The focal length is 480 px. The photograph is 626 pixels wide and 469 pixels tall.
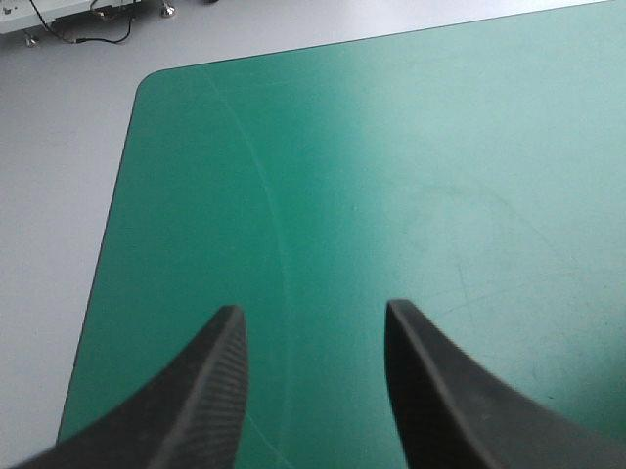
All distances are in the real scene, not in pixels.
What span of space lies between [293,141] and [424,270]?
0.665 ft

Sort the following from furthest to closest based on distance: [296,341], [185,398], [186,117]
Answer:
[186,117]
[296,341]
[185,398]

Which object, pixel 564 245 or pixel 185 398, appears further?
pixel 564 245

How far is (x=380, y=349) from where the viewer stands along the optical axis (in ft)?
1.318

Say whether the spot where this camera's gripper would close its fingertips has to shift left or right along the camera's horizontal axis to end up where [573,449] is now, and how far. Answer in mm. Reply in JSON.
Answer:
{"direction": "right", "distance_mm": 31}

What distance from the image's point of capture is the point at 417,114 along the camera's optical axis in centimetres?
52.0

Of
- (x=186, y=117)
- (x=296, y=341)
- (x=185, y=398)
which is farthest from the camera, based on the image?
(x=186, y=117)

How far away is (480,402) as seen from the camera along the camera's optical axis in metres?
0.073

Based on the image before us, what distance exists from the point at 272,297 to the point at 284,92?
255mm

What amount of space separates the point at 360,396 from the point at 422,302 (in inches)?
3.68

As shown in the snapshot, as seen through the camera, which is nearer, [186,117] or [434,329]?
[434,329]

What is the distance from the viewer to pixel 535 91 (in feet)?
1.674

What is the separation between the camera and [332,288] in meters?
0.436

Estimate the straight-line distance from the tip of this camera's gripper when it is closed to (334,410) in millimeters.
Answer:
293

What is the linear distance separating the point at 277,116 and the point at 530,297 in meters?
0.321

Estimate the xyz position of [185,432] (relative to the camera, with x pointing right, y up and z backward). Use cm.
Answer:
(-1.8, -3.2, -7.0)

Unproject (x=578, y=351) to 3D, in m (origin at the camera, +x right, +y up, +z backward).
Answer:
(0.207, -0.108, -0.376)

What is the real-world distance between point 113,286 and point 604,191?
1.534 ft

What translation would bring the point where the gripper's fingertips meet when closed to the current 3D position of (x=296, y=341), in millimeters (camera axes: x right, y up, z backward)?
(-12, -81, -297)

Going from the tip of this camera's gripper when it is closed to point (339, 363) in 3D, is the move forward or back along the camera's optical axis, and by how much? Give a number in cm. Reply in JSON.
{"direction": "forward", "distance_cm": 28.1}

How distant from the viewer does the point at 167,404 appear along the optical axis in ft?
0.250

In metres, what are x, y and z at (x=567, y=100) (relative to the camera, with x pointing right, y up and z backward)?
(0.263, 0.113, -0.497)

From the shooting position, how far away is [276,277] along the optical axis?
0.451 metres

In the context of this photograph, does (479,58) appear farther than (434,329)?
Yes

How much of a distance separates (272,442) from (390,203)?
23.5cm

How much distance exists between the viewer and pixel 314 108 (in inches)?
21.66

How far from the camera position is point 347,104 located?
54.5cm
